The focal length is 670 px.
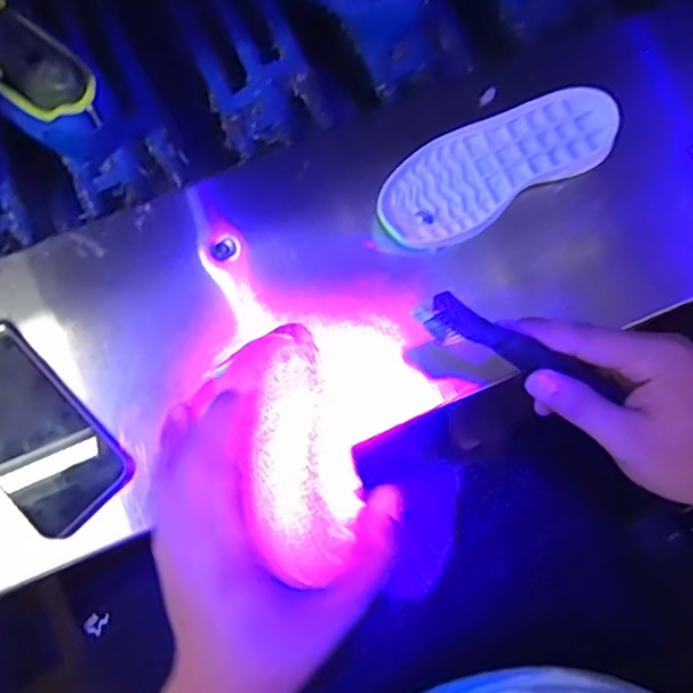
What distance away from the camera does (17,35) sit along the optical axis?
49.1cm

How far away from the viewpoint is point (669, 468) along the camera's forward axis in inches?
14.95

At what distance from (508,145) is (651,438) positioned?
272 mm

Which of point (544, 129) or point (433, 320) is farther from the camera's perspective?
point (544, 129)

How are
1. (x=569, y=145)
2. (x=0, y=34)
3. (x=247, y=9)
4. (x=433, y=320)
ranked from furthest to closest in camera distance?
1. (x=247, y=9)
2. (x=569, y=145)
3. (x=0, y=34)
4. (x=433, y=320)

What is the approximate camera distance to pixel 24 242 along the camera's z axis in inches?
22.09

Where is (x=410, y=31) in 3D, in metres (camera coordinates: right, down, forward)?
(0.053, -0.276, 0.585)

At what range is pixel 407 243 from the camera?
20.50 inches

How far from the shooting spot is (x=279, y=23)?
61.3cm

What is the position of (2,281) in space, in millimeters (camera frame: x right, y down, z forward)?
(-279, -53, 516)

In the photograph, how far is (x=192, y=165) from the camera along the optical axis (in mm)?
582

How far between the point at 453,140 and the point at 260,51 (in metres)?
0.204

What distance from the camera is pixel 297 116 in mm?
595

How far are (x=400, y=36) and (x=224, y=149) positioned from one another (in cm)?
18.4

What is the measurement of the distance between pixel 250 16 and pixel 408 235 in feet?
0.904

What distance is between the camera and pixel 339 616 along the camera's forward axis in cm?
31.9

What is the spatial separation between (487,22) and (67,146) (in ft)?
1.335

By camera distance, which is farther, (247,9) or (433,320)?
(247,9)

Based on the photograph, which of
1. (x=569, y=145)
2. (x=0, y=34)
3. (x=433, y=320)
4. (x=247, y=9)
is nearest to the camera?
(x=433, y=320)

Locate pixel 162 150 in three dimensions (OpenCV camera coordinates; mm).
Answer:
(-167, -177, 583)

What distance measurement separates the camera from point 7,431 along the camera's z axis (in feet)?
1.553

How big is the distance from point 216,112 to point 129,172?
100 mm
